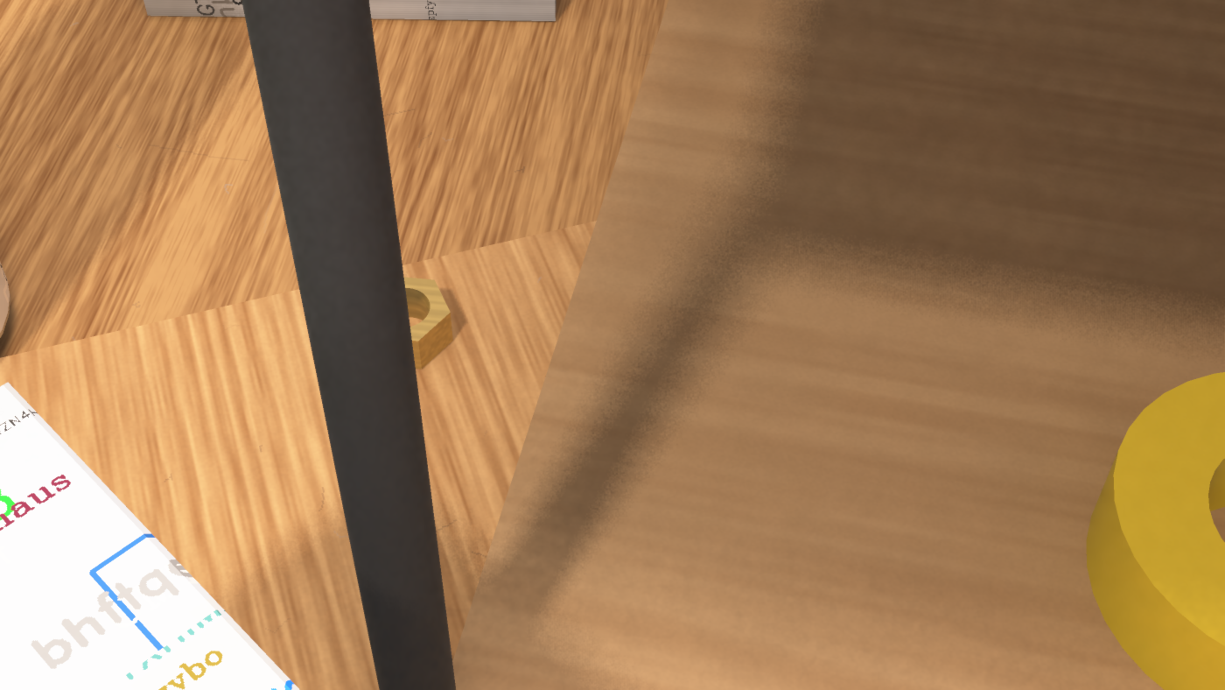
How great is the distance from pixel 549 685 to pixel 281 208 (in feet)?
0.433

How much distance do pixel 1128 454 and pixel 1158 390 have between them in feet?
0.128

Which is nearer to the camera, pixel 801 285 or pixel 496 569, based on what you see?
pixel 496 569

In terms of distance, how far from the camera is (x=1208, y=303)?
1.025 ft

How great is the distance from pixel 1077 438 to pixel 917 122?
0.089 m

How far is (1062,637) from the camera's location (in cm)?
26.2

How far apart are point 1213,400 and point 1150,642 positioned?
4.5 centimetres

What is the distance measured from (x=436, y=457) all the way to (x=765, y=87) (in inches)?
4.73

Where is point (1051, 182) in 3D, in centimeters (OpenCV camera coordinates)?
(9.3, -3.4, 33.5)

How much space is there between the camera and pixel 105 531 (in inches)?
6.37

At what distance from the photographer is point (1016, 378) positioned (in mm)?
299

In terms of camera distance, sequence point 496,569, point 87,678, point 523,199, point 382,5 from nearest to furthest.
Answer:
point 87,678 → point 496,569 → point 523,199 → point 382,5

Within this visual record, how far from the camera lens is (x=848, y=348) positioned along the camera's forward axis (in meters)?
0.303

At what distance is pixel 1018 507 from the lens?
280 mm

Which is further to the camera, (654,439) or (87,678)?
(654,439)

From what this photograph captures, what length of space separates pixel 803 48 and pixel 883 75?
0.064 feet

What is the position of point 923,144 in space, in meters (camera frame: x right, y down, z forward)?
(0.067, -0.043, 0.342)

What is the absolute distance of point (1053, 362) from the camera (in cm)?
30.2

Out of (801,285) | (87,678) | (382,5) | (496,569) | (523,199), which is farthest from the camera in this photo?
(382,5)

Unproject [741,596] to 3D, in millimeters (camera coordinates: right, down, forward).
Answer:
(22, 42, 267)

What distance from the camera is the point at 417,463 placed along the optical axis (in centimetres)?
19.0

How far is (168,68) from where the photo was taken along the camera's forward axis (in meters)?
0.368
